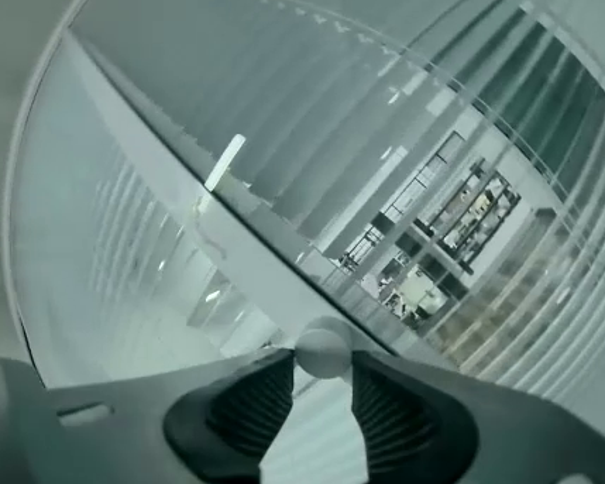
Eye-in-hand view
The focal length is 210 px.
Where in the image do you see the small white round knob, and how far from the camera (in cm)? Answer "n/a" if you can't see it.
[325, 347], 11 centimetres
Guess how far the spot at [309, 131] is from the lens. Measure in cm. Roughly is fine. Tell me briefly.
The distance from the camera to the spot at [309, 131] is 13 centimetres.
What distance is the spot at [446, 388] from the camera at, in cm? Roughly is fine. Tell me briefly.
The spot at [446, 388] lies at roughly 5 centimetres from the camera.
